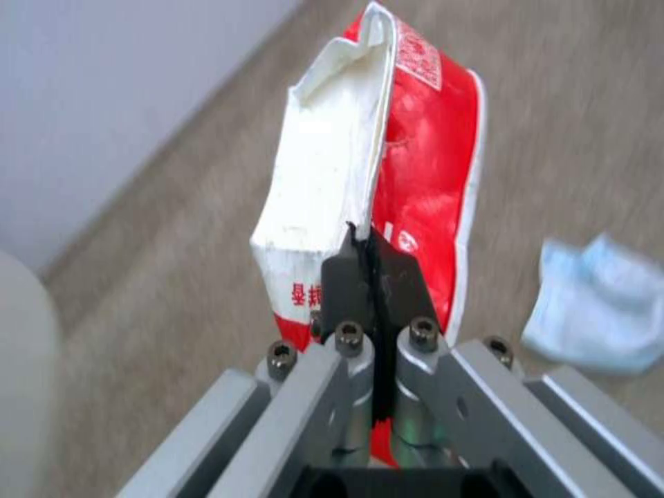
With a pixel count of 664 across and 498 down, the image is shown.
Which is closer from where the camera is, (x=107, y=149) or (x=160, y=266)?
(x=160, y=266)

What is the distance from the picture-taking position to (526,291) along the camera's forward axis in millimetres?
331

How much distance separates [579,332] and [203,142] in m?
0.613

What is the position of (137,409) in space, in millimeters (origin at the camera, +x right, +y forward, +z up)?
(-206, 357, -127)

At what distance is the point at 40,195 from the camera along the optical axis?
0.520 metres

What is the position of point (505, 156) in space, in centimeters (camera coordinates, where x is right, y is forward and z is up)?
(22.3, 43.5, 9.0)

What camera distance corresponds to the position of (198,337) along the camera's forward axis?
38.9 cm

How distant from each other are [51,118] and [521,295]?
2.164ft

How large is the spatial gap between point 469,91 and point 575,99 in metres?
0.402

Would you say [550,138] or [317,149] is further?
[550,138]

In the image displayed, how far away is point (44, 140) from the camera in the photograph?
50.7 cm

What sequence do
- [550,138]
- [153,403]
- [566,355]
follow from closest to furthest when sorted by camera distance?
[566,355] → [153,403] → [550,138]

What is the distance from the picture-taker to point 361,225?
13.4 centimetres

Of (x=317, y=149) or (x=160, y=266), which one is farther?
(x=160, y=266)

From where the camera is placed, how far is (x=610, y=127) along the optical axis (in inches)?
16.36

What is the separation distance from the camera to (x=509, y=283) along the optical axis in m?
0.340

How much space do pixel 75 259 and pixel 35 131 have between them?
151 mm

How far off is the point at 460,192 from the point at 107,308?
475mm

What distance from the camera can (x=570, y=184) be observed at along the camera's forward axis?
1.266ft

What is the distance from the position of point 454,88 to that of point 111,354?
43.6 centimetres

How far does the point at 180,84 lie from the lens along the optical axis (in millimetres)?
657

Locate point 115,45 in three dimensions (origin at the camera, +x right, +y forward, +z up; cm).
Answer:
(-35.8, 55.6, 25.3)

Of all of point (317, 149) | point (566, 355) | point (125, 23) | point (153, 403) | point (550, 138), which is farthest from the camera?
point (125, 23)
